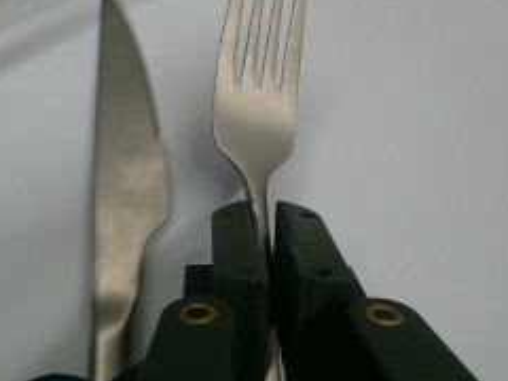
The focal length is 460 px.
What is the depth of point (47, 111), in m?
0.141
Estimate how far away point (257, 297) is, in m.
0.078
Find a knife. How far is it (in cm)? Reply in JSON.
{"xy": [130, 151], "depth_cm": 13.5}
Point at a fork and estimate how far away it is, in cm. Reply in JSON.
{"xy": [255, 98], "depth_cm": 12.2}
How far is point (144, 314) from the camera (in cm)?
11.5
